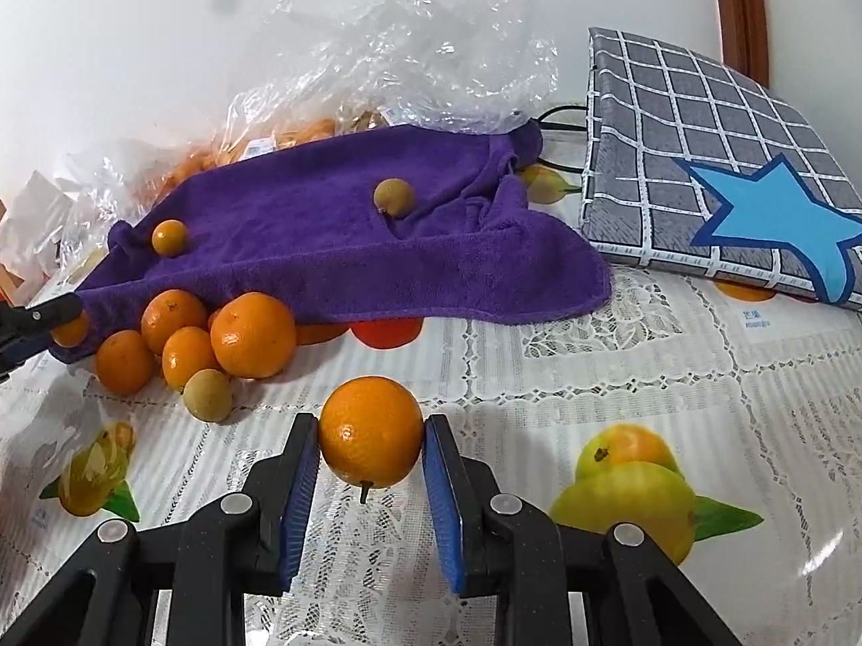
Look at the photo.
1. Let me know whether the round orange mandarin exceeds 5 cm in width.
No.
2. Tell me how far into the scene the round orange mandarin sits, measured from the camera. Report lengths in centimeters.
10.9 cm.
